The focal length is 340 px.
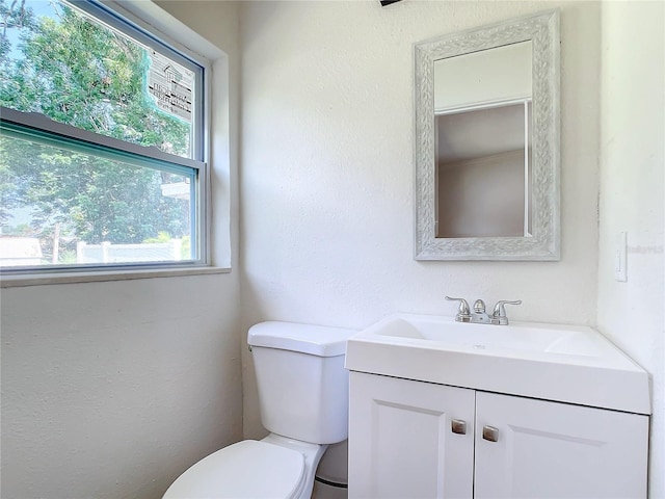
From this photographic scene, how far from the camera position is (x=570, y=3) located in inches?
41.9

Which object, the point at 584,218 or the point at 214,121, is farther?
the point at 214,121

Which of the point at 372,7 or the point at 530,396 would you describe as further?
the point at 372,7

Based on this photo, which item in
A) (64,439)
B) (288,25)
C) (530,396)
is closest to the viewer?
(530,396)

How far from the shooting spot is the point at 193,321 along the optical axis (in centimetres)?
135

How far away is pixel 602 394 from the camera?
2.33ft

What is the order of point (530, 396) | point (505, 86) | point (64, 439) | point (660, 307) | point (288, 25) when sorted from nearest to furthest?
1. point (660, 307)
2. point (530, 396)
3. point (64, 439)
4. point (505, 86)
5. point (288, 25)

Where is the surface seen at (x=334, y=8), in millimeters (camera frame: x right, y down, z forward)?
(7, -1004, 1407)

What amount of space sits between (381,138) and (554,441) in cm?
108

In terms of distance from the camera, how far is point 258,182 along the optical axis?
5.16 ft

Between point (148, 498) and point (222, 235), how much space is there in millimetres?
1022

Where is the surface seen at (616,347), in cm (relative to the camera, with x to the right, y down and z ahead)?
(73, 25, 87)

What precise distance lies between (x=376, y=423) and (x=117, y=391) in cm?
83

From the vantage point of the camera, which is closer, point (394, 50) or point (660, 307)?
point (660, 307)

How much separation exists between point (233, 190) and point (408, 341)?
1077 mm

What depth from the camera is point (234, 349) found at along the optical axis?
157 cm

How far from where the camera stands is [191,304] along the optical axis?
1.34 m

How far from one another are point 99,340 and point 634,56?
161cm

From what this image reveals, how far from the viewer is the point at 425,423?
0.87 m

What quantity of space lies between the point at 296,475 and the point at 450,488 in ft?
1.48

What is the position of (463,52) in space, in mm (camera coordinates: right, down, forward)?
(463, -693, 1187)

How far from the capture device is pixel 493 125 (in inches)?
45.9

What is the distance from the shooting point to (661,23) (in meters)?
0.66
